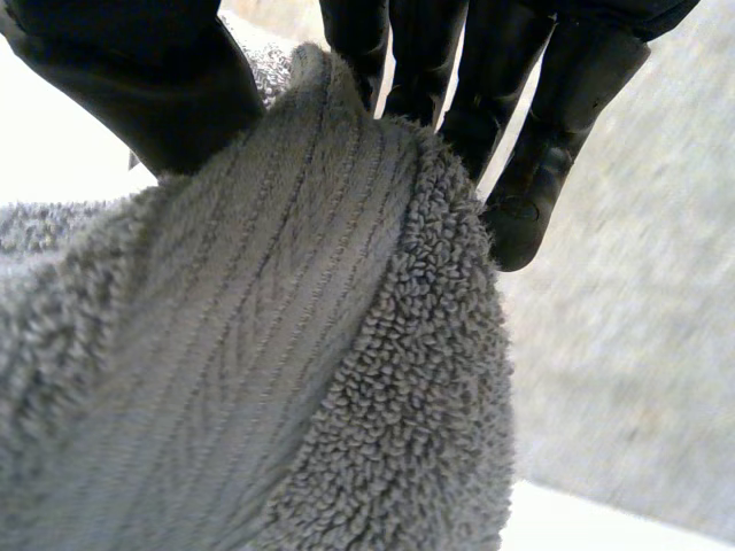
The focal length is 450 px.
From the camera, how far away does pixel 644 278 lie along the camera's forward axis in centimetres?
57.1

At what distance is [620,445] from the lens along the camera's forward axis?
58.3 centimetres

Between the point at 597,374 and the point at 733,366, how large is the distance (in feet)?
0.478

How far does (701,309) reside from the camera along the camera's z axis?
0.546 m

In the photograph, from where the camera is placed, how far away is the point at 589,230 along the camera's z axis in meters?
0.597

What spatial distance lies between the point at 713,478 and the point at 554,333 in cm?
24.3

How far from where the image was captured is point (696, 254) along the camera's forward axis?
547 millimetres

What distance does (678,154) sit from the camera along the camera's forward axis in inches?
21.82

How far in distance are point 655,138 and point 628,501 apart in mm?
466

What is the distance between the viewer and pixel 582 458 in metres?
0.602

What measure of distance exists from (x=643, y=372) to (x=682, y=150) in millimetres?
281

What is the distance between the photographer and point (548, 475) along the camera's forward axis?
2.034ft

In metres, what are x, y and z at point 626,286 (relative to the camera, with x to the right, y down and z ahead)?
(0.339, 0.019, 0.580)

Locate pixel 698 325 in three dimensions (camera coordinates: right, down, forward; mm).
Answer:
(409, 66, 547)

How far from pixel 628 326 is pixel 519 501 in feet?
0.884

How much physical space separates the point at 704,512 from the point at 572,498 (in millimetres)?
146

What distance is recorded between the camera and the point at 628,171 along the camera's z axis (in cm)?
57.7

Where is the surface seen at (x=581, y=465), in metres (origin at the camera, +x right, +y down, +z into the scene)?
(0.293, 0.260, 0.603)
